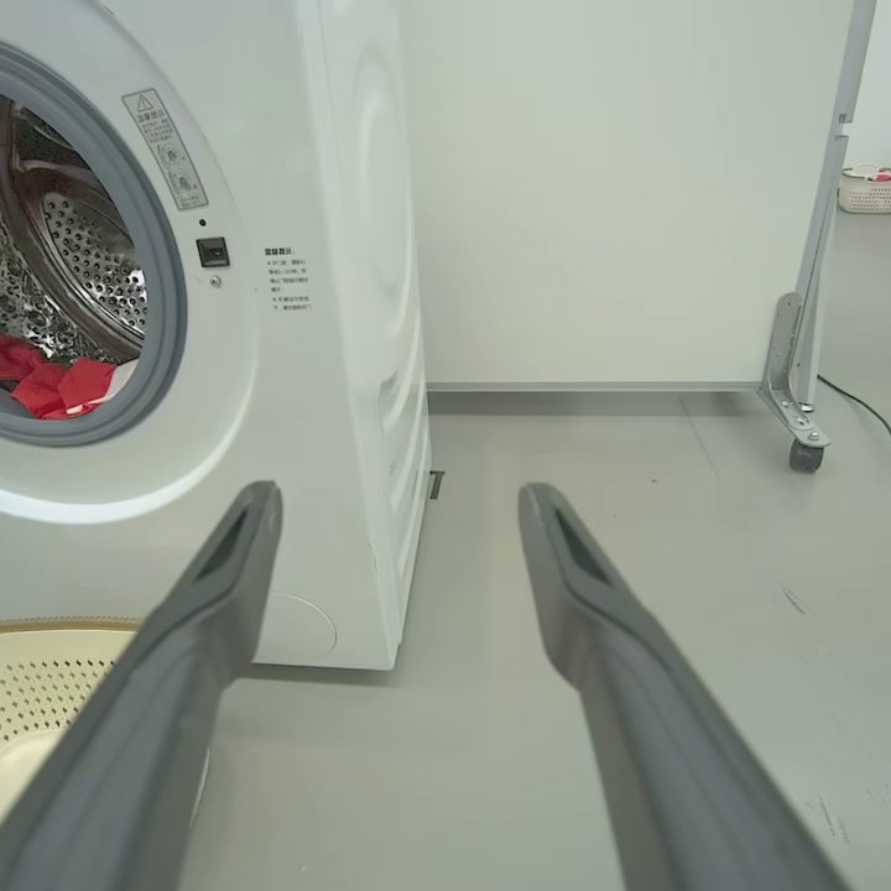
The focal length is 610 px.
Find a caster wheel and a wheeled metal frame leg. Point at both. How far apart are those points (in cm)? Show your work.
Caster wheel: pixel (802, 453), depth ≈ 96.3 cm
Wheeled metal frame leg: pixel (786, 406), depth ≈ 104.1 cm
Gap across the image ≈ 9.0 cm
Depth gap = 104.1 - 96.3 = 7.8 cm
Straight-line distance = √(gap across the image² + depth gap²) = √(9.0² + 7.8²) = 11.9 cm
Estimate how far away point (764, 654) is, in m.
0.703
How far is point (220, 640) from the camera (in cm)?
8.7
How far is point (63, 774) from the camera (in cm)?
6.2
